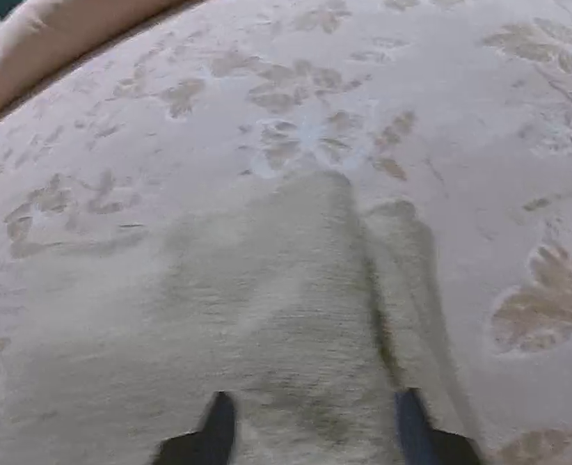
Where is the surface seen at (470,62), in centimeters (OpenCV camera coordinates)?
(17.0, -16.8, 36.0)

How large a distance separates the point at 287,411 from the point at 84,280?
0.566 feet

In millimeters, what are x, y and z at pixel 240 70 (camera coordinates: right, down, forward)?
(-56, -196, 487)

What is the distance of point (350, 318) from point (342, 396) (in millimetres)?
33

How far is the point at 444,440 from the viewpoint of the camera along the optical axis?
0.276ft

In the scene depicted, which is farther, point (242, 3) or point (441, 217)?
point (242, 3)

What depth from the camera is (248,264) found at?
8.24 inches

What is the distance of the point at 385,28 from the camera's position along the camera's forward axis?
0.45 meters

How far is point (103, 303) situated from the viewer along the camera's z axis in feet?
0.76

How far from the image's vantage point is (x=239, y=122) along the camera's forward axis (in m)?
0.41

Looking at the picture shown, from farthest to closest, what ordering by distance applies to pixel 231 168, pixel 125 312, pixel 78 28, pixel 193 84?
1. pixel 78 28
2. pixel 193 84
3. pixel 231 168
4. pixel 125 312

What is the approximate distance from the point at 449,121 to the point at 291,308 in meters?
0.22

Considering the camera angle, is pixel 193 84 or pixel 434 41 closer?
pixel 434 41

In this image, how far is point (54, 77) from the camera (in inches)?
33.24

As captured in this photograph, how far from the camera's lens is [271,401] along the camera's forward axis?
16.3cm

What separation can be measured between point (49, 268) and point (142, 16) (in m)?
0.73

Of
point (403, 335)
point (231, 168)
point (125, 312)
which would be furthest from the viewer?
point (231, 168)

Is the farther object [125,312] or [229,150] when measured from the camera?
[229,150]

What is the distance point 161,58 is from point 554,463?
69.1 cm

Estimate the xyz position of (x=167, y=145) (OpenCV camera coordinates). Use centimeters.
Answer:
(-12.6, -9.5, 43.7)

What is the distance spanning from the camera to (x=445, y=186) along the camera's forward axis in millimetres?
277

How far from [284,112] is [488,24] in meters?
0.25

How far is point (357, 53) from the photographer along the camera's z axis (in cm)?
42.6
